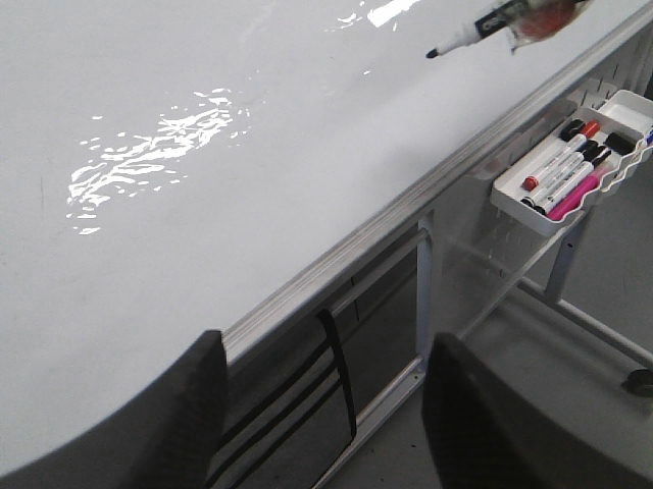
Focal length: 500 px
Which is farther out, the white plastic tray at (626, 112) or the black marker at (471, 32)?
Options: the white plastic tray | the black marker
the white plastic tray
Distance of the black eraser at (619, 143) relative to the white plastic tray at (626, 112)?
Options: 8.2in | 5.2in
5.2in
